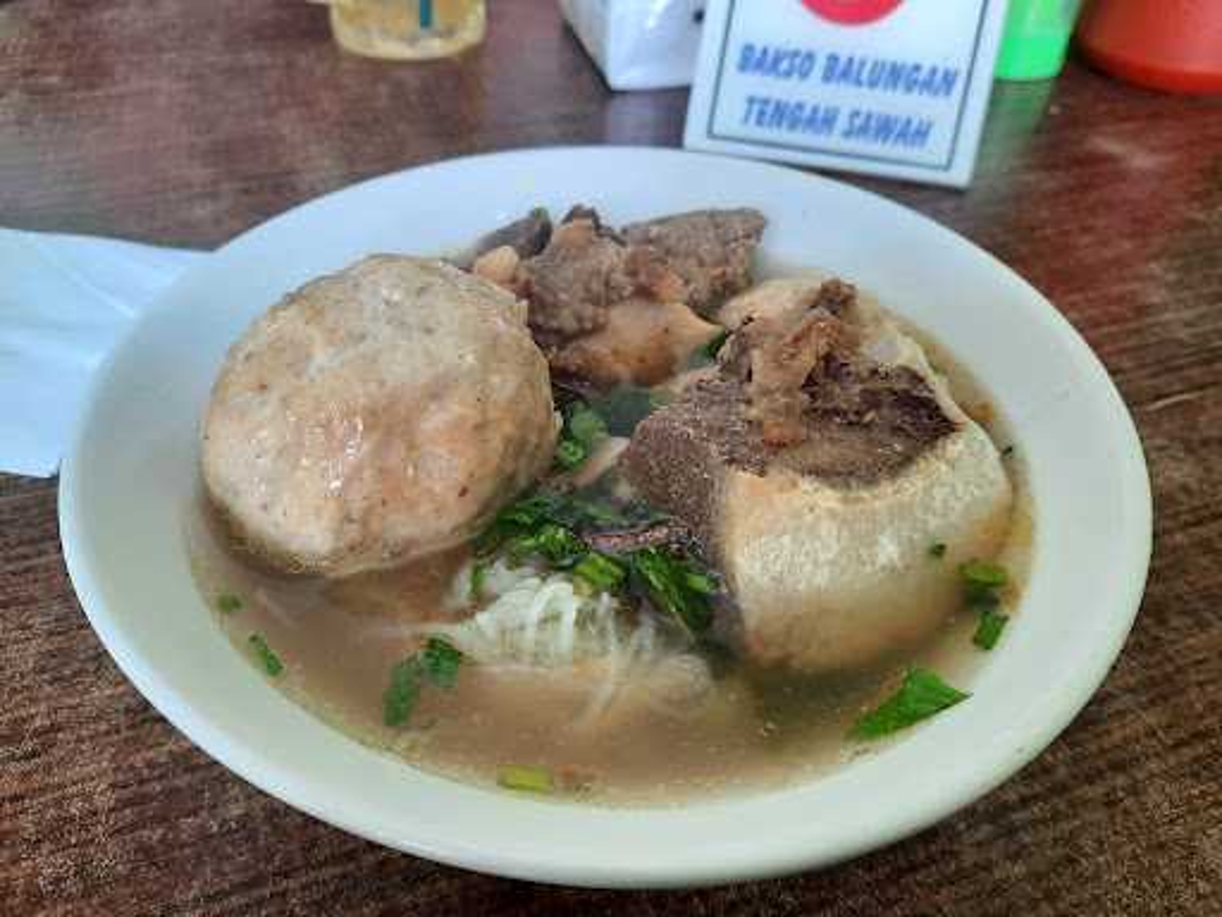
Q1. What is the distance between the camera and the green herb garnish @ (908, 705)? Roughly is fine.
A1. approximately 319 mm

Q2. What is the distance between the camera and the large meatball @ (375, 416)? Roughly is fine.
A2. approximately 329 mm

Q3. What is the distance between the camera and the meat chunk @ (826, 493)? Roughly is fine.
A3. approximately 335 mm

